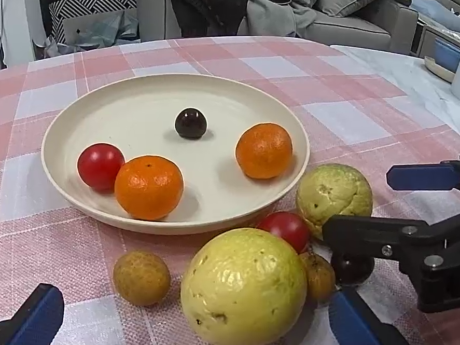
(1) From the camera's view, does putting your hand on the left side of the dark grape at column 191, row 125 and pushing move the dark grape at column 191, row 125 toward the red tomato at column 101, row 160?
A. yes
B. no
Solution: B.
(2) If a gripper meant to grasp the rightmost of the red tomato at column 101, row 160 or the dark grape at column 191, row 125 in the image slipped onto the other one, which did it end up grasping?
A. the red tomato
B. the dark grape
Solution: A.
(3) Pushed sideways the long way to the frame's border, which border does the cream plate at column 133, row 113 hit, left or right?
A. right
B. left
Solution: A.
